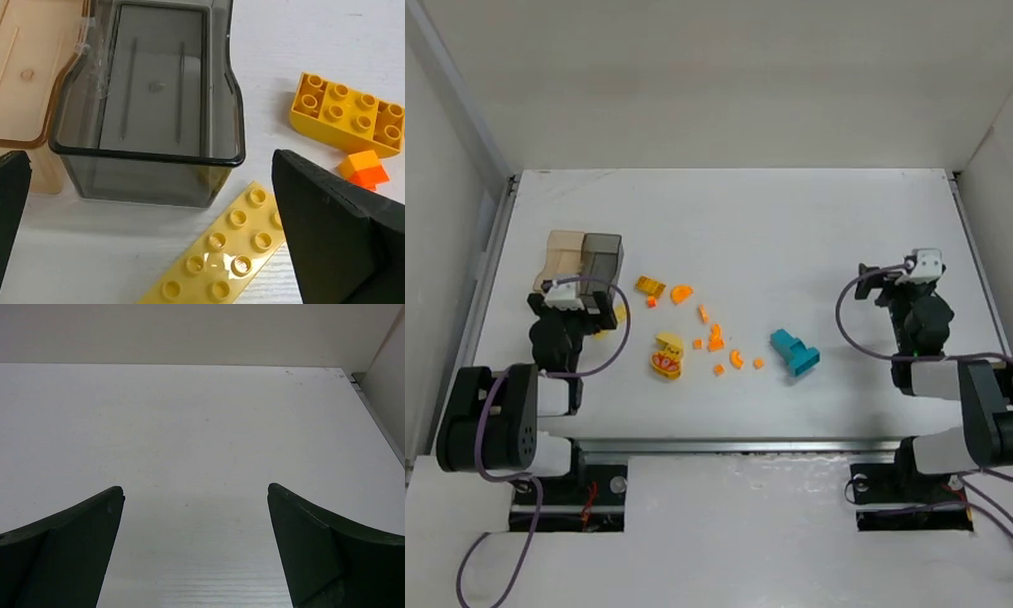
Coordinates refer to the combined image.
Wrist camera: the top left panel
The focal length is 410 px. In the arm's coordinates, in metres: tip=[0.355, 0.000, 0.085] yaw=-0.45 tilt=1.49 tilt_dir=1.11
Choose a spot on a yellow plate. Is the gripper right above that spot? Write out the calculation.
Yellow plate: at (215, 271)
Where the gripper would land: (145, 227)
Gap right in the picture ≈ 0.034 m
Gap up in the picture ≈ -0.024 m
Picture right, in the arm's axes = (cos(yaw), sin(yaw)) = (cos(-0.45), sin(-0.45)) = (0.900, -0.435)
Picture up, in the arm's axes = (-sin(yaw), cos(yaw)) = (0.435, 0.900)
Move = gap right * picture right + gap up * picture up = 0.034 * (0.900, -0.435) + (-0.024) * (0.435, 0.900) = (0.020, -0.036) m
New position = tip + move = (0.355, 0.000) + (0.020, -0.036) = (0.375, -0.036) m
Distance to move = sqrt(0.020^2 + (-0.036)^2) = 0.041 m
Lined up (within 0.02 m)? 0.041 >= 0.02, so no
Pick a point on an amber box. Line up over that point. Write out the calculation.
Amber box: at (20, 62)
Where the gripper would land: (145, 227)
Gap right in the picture ≈ -0.082 m
Gap up in the picture ≈ 0.104 m
Picture right, in the arm's axes = (cos(yaw), sin(yaw)) = (cos(-0.45), sin(-0.45)) = (0.900, -0.435)
Picture up, in the arm's axes = (-sin(yaw), cos(yaw)) = (0.435, 0.900)
Move = gap right * picture right + gap up * picture up = -0.082 * (0.900, -0.435) + 0.104 * (0.435, 0.900) = (-0.029, 0.129) m
New position = tip + move = (0.355, 0.000) + (-0.029, 0.129) = (0.326, 0.129) m
Distance to move = sqrt((-0.029)^2 + 0.129^2) = 0.132 m
Lined up before the move (within 0.02 m)? 0.132 >= 0.02, so no
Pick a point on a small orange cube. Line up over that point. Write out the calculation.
Small orange cube: at (364, 169)
Where the gripper would land: (145, 227)
Gap right in the picture ≈ 0.118 m
Gap up in the picture ≈ 0.028 m
Picture right, in the arm's axes = (cos(yaw), sin(yaw)) = (cos(-0.45), sin(-0.45)) = (0.900, -0.435)
Picture up, in the arm's axes = (-sin(yaw), cos(yaw)) = (0.435, 0.900)
Move = gap right * picture right + gap up * picture up = 0.118 * (0.900, -0.435) + 0.028 * (0.435, 0.900) = (0.118, -0.026) m
New position = tip + move = (0.355, 0.000) + (0.118, -0.026) = (0.473, -0.026) m
Distance to move = sqrt(0.118^2 + (-0.026)^2) = 0.121 m
Lined up before the move (within 0.02 m)? 0.121 >= 0.02, so no
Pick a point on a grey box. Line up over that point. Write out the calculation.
Grey box: at (155, 72)
Where the gripper would land: (145, 227)
Gap right in the picture ≈ 0.004 m
Gap up in the picture ≈ 0.099 m
Picture right, in the arm's axes = (cos(yaw), sin(yaw)) = (cos(-0.45), sin(-0.45)) = (0.900, -0.435)
Picture up, in the arm's axes = (-sin(yaw), cos(yaw)) = (0.435, 0.900)
Move = gap right * picture right + gap up * picture up = 0.004 * (0.900, -0.435) + 0.099 * (0.435, 0.900) = (0.047, 0.087) m
New position = tip + move = (0.355, 0.000) + (0.047, 0.087) = (0.402, 0.087) m
Distance to move = sqrt(0.047^2 + 0.087^2) = 0.099 m
Lined up before the move (within 0.02 m)? 0.099 >= 0.02, so no
